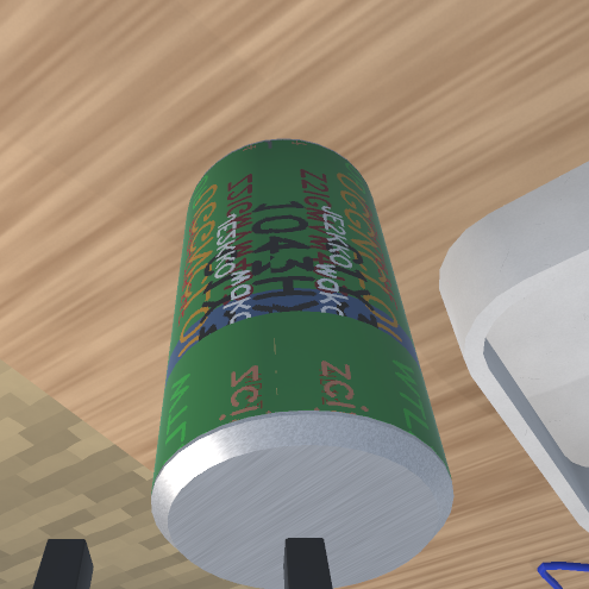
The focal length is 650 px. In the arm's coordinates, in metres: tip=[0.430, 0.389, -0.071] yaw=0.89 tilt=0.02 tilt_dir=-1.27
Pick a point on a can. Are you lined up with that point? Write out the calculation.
Can: at (293, 378)
Where the gripper would land: (192, 483)
Error right in the picture ≈ 0.020 m
Error up in the picture ≈ 0.016 m
Picture right, in the arm's axes = (cos(yaw), sin(yaw)) = (cos(0.89), sin(0.89)) = (0.629, 0.777)
Picture up, in the arm's axes = (-sin(yaw), cos(yaw)) = (-0.777, 0.629)
Move = error right × picture right + error up × picture up = 0.020 × (0.629, 0.777) + 0.016 × (-0.777, 0.629) = (0.000, 0.026) m
New position = tip + move = (0.430, 0.389) + (0.000, 0.026) = (0.430, 0.415) m
Distance to move = √(0.000² + 0.026²) = 0.026 m
Lined up (within 0.02 m)? 0.026 ≥ 0.02, so no
